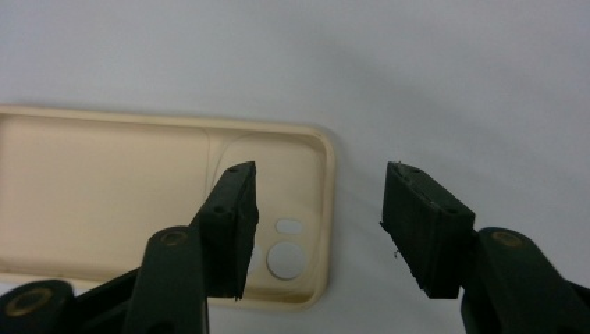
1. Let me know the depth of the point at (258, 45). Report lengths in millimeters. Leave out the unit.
142
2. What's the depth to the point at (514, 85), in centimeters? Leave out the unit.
13.7
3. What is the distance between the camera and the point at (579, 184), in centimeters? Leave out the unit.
13.5
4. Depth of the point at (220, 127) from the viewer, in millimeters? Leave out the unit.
141
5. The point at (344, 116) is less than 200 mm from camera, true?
Yes.
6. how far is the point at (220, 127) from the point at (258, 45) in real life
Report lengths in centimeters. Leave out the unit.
4.3
